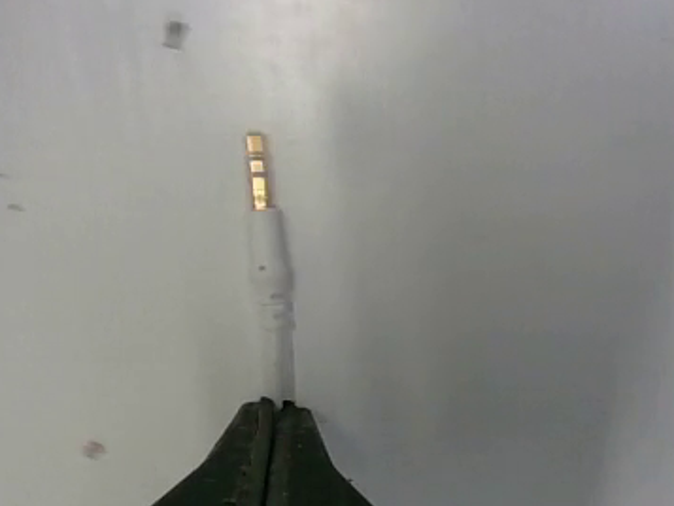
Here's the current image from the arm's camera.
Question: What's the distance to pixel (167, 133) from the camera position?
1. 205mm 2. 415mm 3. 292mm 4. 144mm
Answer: 4. 144mm

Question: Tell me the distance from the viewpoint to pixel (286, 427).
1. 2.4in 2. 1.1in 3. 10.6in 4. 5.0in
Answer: 4. 5.0in

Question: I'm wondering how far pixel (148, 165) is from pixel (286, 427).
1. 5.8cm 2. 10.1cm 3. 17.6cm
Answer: 1. 5.8cm

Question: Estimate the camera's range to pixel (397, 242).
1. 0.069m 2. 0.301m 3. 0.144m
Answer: 3. 0.144m

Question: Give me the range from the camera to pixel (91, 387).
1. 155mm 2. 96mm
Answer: 1. 155mm

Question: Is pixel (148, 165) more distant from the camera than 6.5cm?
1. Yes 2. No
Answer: 1. Yes

